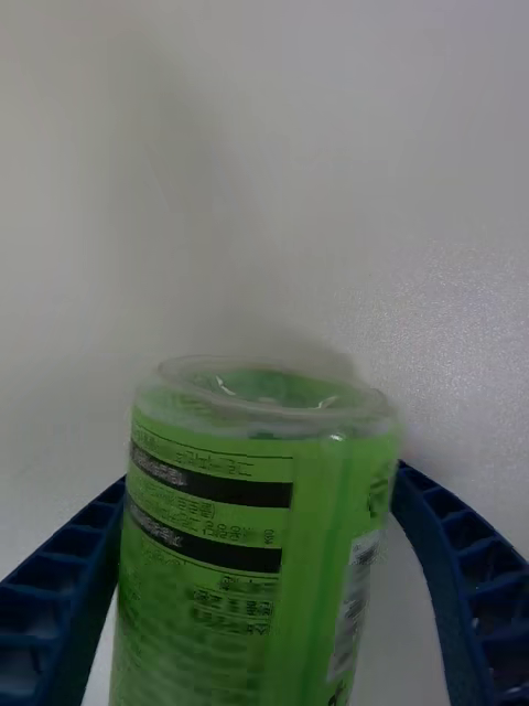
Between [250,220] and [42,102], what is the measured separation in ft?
0.253

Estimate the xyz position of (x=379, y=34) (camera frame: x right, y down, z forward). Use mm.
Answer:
(32, -89, 119)

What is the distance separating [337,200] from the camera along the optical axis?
0.125 metres

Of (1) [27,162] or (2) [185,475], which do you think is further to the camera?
(1) [27,162]

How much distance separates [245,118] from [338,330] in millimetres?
68

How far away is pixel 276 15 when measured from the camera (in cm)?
12.2

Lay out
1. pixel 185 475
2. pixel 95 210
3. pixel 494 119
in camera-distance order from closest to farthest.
pixel 185 475, pixel 494 119, pixel 95 210

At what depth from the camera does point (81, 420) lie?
5.78 inches

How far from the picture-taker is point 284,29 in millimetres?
122

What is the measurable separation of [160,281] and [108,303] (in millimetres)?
19

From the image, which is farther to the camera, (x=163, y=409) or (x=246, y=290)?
(x=246, y=290)

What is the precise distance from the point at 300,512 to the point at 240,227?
0.282ft

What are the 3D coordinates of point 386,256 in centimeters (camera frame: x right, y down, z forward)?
(3.5, -2.8, 12.4)

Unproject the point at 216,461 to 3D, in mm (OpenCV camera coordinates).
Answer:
(-8, 19, 77)

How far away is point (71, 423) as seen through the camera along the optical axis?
5.81 inches

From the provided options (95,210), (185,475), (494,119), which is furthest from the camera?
(95,210)

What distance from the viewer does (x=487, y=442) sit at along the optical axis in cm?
12.4

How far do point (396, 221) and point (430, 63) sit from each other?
0.140 feet

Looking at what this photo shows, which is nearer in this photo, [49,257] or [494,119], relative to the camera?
[494,119]

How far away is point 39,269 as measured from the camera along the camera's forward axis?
0.142m

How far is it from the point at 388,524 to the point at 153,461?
0.082 metres

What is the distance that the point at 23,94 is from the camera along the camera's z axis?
0.136m

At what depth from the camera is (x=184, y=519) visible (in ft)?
0.266
